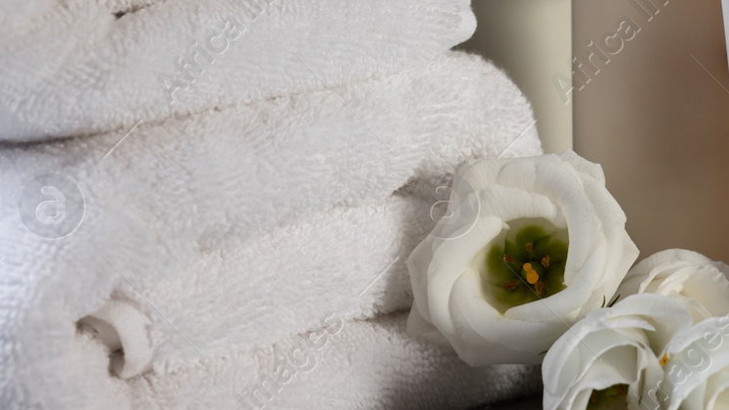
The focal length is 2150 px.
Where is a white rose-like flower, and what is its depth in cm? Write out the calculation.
Location: (518, 258)
Edge pixels: (423, 337), (604, 184)
Size in pixels = √((604 − 423)² + (337 − 184)²) = 237 px
Physical size ≈ 6.2 cm
Distance from the camera = focal length × physical size / size in pixels = 2150 × 6.2 / 237 = 56.2 cm
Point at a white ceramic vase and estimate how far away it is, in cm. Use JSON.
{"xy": [522, 29], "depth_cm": 65.5}
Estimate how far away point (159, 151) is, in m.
0.527
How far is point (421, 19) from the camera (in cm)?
57.4
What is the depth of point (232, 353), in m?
0.541
